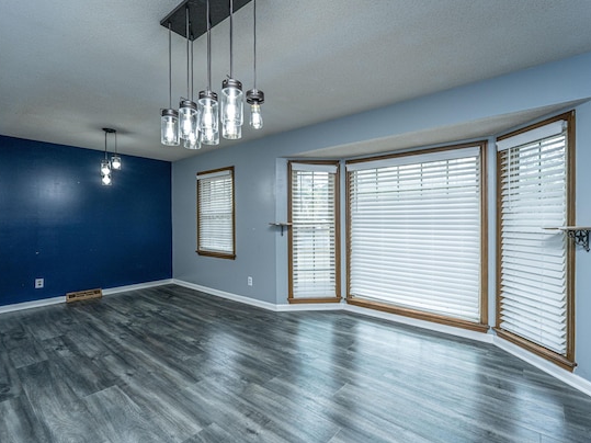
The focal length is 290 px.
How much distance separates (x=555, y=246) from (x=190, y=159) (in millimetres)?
5349

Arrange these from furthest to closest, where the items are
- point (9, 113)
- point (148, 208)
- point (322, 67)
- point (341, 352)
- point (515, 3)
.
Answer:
point (148, 208), point (9, 113), point (341, 352), point (322, 67), point (515, 3)

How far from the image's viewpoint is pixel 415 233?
138 inches

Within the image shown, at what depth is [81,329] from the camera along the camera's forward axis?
11.4ft

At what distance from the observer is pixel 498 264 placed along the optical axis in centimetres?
293

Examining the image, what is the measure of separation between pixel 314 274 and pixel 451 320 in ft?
5.82

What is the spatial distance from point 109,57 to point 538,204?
3618mm

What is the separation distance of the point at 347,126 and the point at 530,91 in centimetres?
166

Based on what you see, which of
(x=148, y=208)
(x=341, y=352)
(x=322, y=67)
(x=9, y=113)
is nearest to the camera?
(x=322, y=67)

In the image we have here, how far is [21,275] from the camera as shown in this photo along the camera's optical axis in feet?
14.1

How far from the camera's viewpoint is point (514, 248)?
2.77 metres

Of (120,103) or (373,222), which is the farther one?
(373,222)

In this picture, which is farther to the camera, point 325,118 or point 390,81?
point 325,118

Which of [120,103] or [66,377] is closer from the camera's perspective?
[66,377]

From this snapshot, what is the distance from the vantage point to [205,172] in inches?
203

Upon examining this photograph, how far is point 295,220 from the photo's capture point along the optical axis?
13.7ft

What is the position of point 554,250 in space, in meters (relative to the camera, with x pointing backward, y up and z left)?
(-2.40, -0.24, -2.15)

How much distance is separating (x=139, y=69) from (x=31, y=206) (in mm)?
3499

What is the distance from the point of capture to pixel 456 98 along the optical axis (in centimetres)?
263

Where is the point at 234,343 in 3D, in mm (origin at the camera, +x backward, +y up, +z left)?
(-3029, -1265, 633)

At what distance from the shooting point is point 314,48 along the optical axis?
2.05 m

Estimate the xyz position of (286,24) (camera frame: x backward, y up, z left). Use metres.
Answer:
(-1.80, 1.19, 0.05)

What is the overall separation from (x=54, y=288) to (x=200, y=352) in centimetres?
327
